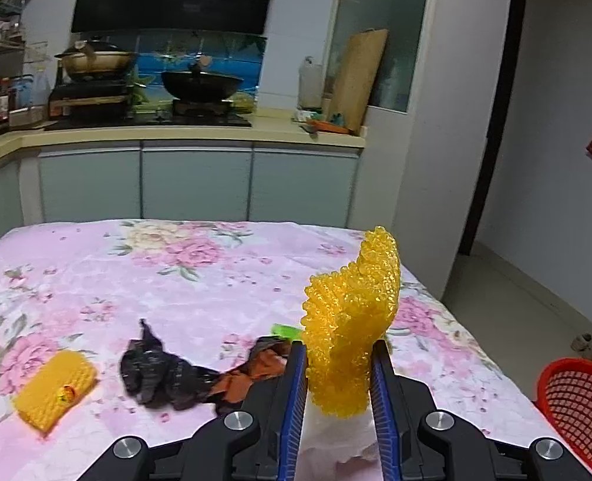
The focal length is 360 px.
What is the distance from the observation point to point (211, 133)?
108.5cm

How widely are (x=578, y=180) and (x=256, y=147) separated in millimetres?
1804

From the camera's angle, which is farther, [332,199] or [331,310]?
[332,199]

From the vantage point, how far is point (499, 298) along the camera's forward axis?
6.165ft

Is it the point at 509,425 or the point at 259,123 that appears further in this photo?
the point at 259,123

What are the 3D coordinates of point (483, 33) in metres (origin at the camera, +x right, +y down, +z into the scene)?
(0.564, -0.669, 0.891)

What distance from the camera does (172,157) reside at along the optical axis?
1073mm

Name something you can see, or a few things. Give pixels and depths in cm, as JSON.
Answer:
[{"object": "bubble wrap", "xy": [352, 328], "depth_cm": 10.5}, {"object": "cloth", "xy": [194, 263], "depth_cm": 45.9}]

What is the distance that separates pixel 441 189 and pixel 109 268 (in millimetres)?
993

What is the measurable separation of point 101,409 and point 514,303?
7.068 ft

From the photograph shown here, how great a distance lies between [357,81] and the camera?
3.975 ft

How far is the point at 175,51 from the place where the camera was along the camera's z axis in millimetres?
1397

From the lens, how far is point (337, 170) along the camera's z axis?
1.259 metres

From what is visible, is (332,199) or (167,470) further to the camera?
(332,199)

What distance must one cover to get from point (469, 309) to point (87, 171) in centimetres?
182.3

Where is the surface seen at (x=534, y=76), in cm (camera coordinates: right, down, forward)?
(150.3, -111.0, 179.7)

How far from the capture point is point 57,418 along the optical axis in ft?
0.684

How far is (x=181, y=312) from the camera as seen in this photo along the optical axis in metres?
0.367
